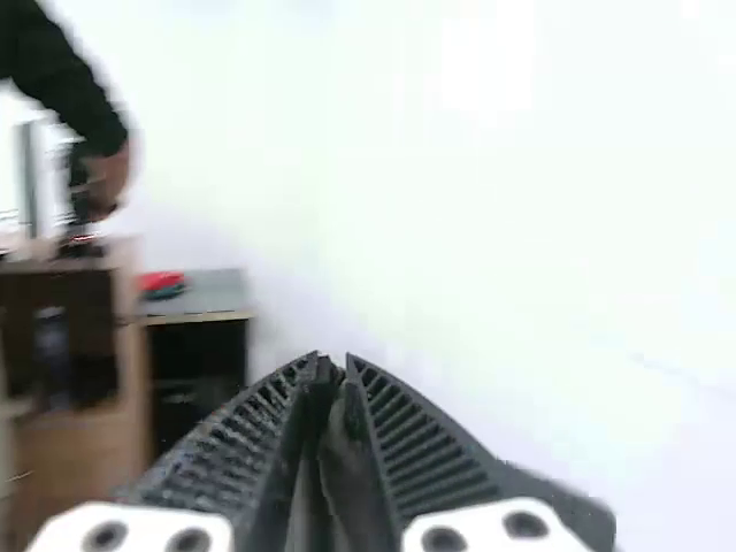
(1) Determine whether the spot at <557, 330> or the spot at <699, 123> is closer to the camera.
Solution: The spot at <699, 123>.
(2) Work out how far the spot at <415, 119> is from the camera's viewpoint.
Solution: Around 102.2 centimetres.
(3) distance the spot at <729, 424> and the spot at <224, 303>
Solution: Around 102.8 centimetres.
